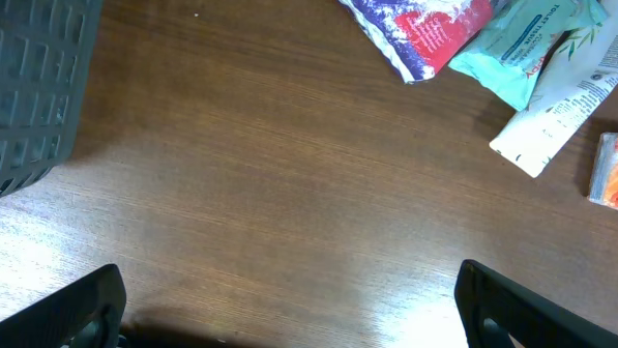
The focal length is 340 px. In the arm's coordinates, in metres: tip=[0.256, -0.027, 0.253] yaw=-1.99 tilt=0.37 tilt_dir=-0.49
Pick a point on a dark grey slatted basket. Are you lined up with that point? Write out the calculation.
Dark grey slatted basket: at (30, 15)
Where the gripper would land: (284, 173)
Error right in the image ≈ -0.177 m
Error up in the image ≈ 0.122 m
Image right, in the arm's axes = (cos(yaw), sin(yaw)) = (cos(-1.99), sin(-1.99)) = (-0.407, -0.913)
Image up, in the arm's axes = (-sin(yaw), cos(yaw)) = (0.913, -0.407)
Move = error right × image right + error up × image up = -0.177 × (-0.407, -0.913) + 0.122 × (0.913, -0.407) = (0.183, 0.112) m
Goal = tip + move = (0.256, -0.027) + (0.183, 0.112) = (0.439, 0.085) m
Distance to move = √(0.183² + 0.112²) = 0.215 m
Lined up (within 0.02 m)? 0.215 ≥ 0.02, so no
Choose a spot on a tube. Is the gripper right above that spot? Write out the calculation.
Tube: at (580, 78)
Where the gripper would land: (284, 173)
Error right in the image ≈ 0.281 m
Error up in the image ≈ 0.099 m
Image right, in the arm's axes = (cos(yaw), sin(yaw)) = (cos(-1.99), sin(-1.99)) = (-0.407, -0.913)
Image up, in the arm's axes = (-sin(yaw), cos(yaw)) = (0.913, -0.407)
Move = error right × image right + error up × image up = 0.281 × (-0.407, -0.913) + 0.099 × (0.913, -0.407) = (-0.024, -0.297) m
Goal = tip + move = (0.256, -0.027) + (-0.024, -0.297) = (0.232, -0.324) m
Distance to move = √((-0.024)² + (-0.297)²) = 0.298 m
Lined up (within 0.02 m)? 0.298 ≥ 0.02, so no
